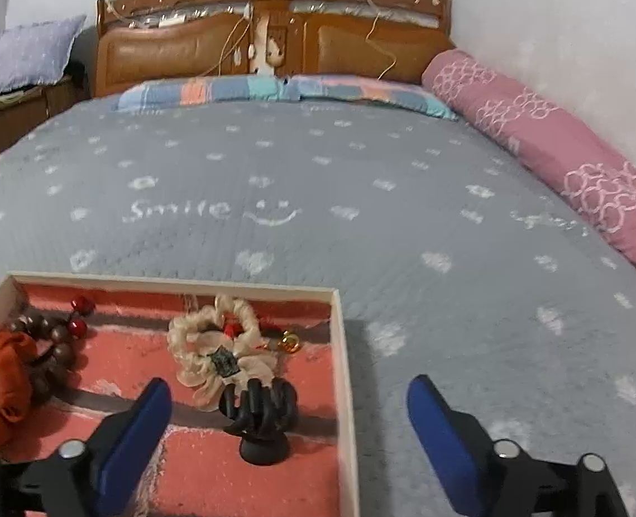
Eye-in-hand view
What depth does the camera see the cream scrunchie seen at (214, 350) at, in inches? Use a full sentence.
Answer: Measured from the camera, the cream scrunchie seen at (214, 350) is 8.9 inches away.
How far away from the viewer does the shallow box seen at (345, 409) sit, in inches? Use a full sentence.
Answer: As far as I can tell, the shallow box seen at (345, 409) is 7.6 inches from the camera.
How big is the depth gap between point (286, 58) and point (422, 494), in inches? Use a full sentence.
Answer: In this image, point (286, 58) is behind point (422, 494) by roughly 48.2 inches.
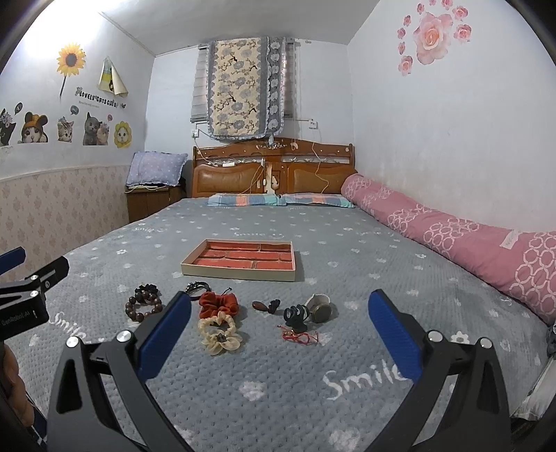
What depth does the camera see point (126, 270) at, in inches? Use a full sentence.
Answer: Measured from the camera, point (126, 270) is 21.8 inches away.
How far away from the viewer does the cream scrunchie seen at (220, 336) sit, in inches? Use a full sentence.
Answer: As far as I can tell, the cream scrunchie seen at (220, 336) is 13.0 inches from the camera.
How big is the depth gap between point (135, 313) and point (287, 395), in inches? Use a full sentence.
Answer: In this image, point (135, 313) is behind point (287, 395) by roughly 5.2 inches.
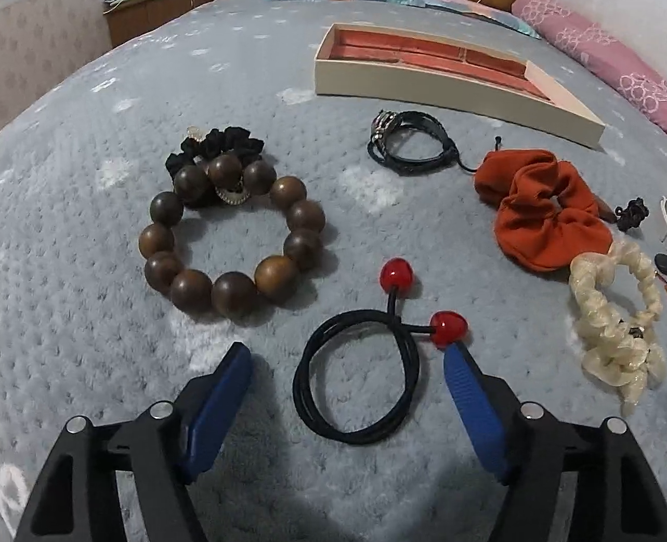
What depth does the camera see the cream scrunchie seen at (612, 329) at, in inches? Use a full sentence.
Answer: Measured from the camera, the cream scrunchie seen at (612, 329) is 3.8 inches away.
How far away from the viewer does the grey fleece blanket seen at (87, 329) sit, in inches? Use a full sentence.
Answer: As far as I can tell, the grey fleece blanket seen at (87, 329) is 4.6 inches from the camera.
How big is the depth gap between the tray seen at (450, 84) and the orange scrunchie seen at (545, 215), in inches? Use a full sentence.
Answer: In this image, the tray seen at (450, 84) is behind the orange scrunchie seen at (545, 215) by roughly 4.2 inches.
